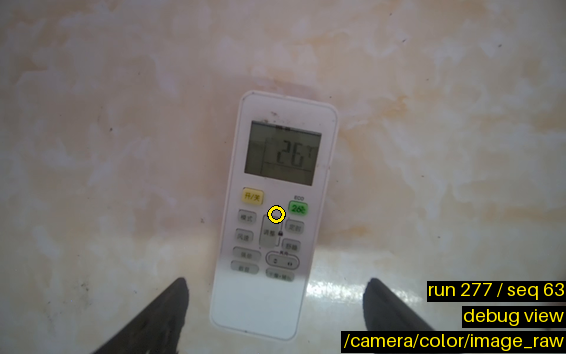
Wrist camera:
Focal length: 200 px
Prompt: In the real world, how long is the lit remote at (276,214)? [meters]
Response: 0.134 m

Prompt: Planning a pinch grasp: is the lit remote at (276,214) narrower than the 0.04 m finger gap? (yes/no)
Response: no

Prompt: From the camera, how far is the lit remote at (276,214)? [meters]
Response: 0.113 m

